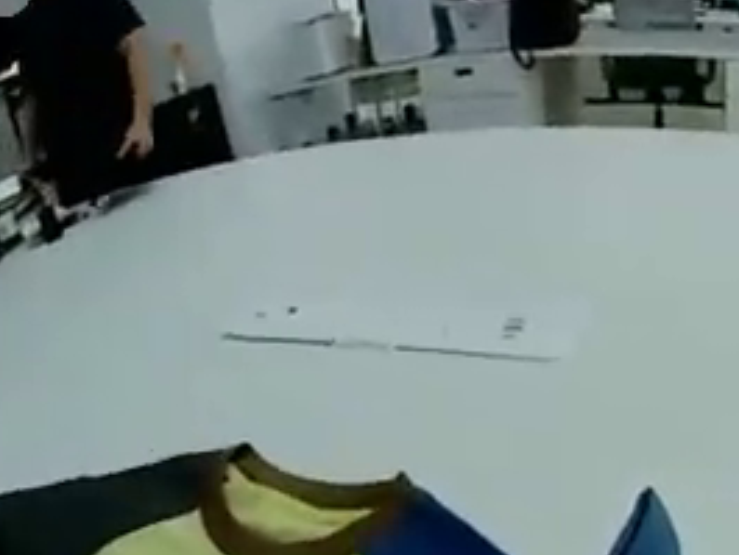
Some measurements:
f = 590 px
range to the thin white strip seen at (408, 336) - 43 centimetres
depth to point (737, 202) - 53 centimetres
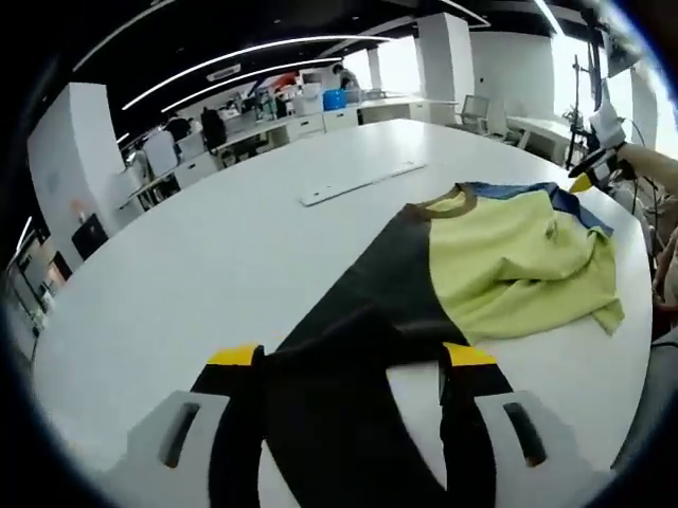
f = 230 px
range to the thin white strip seen at (360, 182) - 42 centimetres
depth to point (317, 434) - 12 centimetres
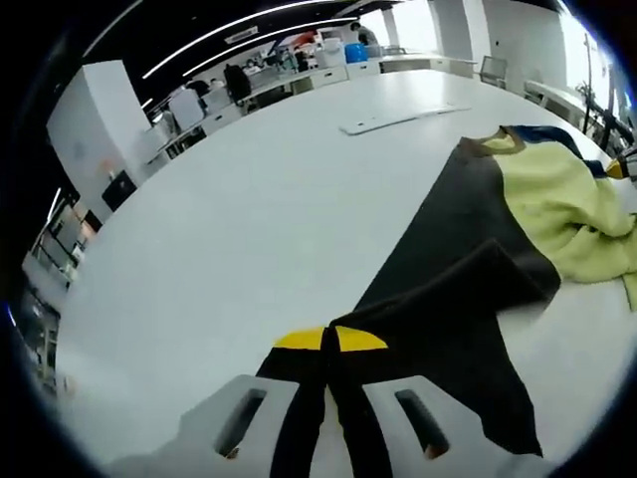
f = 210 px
range to point (472, 118) - 27 centimetres
depth to point (285, 297) - 15 centimetres
